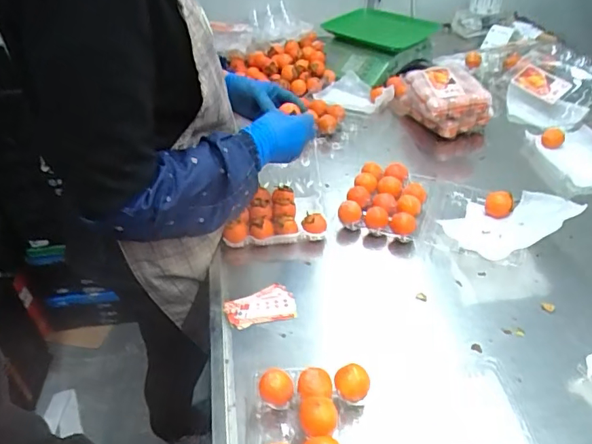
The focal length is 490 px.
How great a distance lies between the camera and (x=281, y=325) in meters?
0.722

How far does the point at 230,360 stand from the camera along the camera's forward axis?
0.682 metres

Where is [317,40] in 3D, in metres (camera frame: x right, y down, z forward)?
(0.062, -0.538, 1.451)

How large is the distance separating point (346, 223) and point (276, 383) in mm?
362

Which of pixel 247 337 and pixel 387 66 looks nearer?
pixel 247 337

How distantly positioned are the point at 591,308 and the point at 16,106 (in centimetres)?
130.5

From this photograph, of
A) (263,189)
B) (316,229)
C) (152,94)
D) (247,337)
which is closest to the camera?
(152,94)

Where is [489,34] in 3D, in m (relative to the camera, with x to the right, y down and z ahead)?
(0.602, -0.585, 1.549)

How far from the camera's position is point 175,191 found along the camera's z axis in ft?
2.023

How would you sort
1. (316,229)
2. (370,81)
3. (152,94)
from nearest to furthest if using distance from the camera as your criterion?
(152,94) → (316,229) → (370,81)

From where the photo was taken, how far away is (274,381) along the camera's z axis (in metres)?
0.598

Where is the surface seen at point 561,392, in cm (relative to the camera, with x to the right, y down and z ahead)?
(33.7, 21.7, 63.5)

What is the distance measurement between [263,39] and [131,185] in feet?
3.249

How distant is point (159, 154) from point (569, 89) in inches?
37.84

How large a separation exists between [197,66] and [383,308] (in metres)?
0.493

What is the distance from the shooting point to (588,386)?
638 millimetres

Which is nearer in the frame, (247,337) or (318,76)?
(247,337)

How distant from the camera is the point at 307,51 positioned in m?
1.389

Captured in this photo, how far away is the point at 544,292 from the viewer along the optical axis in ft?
2.651

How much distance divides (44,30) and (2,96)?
0.828 metres

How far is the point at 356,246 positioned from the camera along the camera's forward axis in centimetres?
88.7

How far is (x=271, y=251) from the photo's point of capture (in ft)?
2.830

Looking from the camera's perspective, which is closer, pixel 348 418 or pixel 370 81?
pixel 348 418
